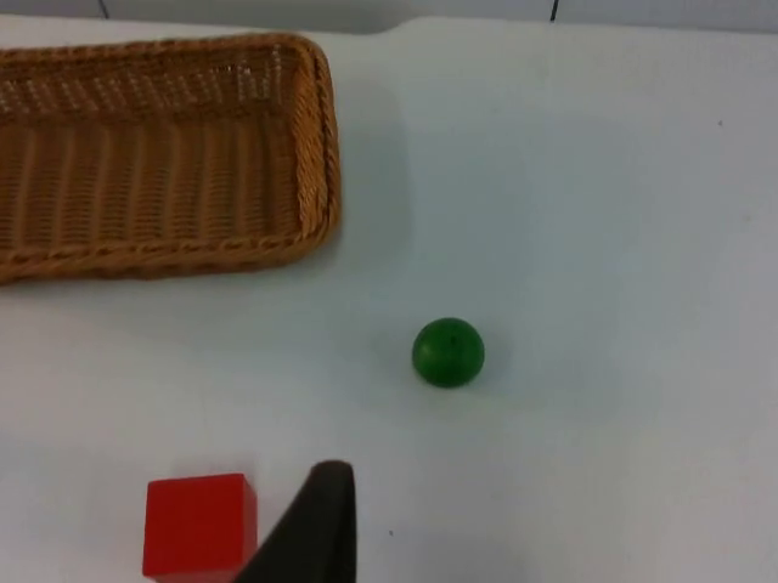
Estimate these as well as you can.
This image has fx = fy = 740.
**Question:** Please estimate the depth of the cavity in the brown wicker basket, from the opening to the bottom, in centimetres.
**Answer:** 5 centimetres

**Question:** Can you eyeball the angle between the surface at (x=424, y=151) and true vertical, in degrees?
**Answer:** 90 deg

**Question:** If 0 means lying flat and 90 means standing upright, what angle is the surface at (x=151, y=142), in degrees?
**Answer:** 2 deg

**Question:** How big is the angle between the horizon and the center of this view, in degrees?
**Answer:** 58 deg

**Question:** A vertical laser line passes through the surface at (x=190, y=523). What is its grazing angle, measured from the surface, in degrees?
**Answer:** 89 deg

